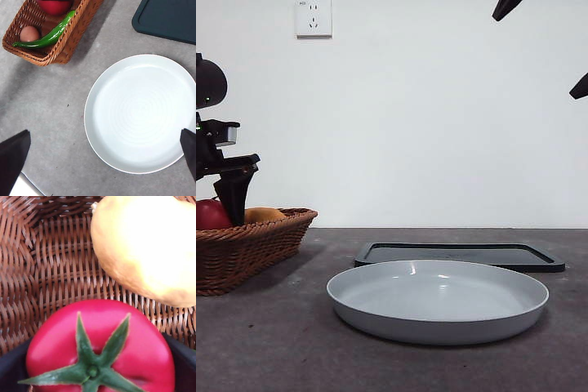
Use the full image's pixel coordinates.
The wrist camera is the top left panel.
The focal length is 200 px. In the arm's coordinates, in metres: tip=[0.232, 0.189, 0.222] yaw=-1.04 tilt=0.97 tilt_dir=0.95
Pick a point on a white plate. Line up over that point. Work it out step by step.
White plate: pixel (142, 112)
Where the gripper would land: (179, 168)
Error right in the image ≈ -0.039 m
Error up in the image ≈ 0.082 m
Image right, in the arm's axes = (cos(yaw), sin(yaw)) = (cos(-1.04), sin(-1.04)) = (0.506, -0.862)
Image up, in the arm's axes = (-sin(yaw), cos(yaw)) = (0.862, 0.506)
Move = error right × image right + error up × image up = -0.039 × (0.506, -0.862) + 0.082 × (0.862, 0.506) = (0.051, 0.075) m
Goal = tip + move = (0.232, 0.189) + (0.051, 0.075) = (0.283, 0.264) m
Length of the move = √(0.051² + 0.075²) = 0.091 m
Already lined up (within 0.02 m)? 0.091 ≥ 0.02, so no
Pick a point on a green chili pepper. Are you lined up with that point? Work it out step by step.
Green chili pepper: pixel (47, 37)
Where the gripper would land: (179, 168)
Error right in the image ≈ -0.224 m
Error up in the image ≈ 0.271 m
Image right, in the arm's axes = (cos(yaw), sin(yaw)) = (cos(-1.04), sin(-1.04)) = (0.506, -0.862)
Image up, in the arm's axes = (-sin(yaw), cos(yaw)) = (0.862, 0.506)
Move = error right × image right + error up × image up = -0.224 × (0.506, -0.862) + 0.271 × (0.862, 0.506) = (0.120, 0.330) m
Goal = tip + move = (0.232, 0.189) + (0.120, 0.330) = (0.352, 0.519) m
Length of the move = √(0.120² + 0.330²) = 0.351 m
Lined up (within 0.02 m)? 0.351 ≥ 0.02, so no
